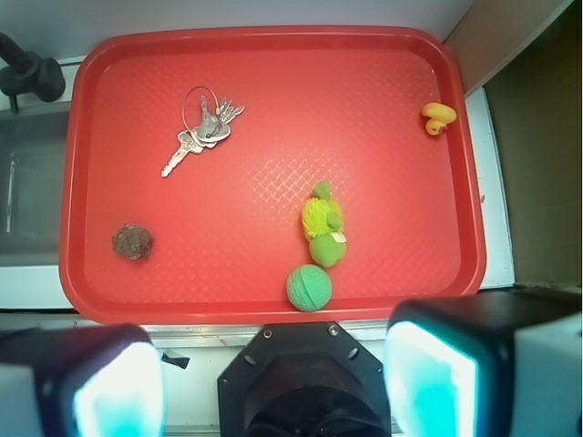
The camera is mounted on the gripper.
Question: Which has the larger depth value, the point at x=148, y=198 or the point at x=300, y=290?
Answer: the point at x=148, y=198

Question: Camera-to-point at x=352, y=300 range?
Answer: 0.276 metres

Question: Distance of the point at x=454, y=25 from camera < 0.15 metres? Yes or no?
Answer: no

Question: Checking: how far is the point at x=259, y=53 from my camera right now?
Answer: 0.308 metres

Question: Measure how far the point at x=454, y=25 and the point at x=35, y=33 are from each other.
Answer: 0.445 metres

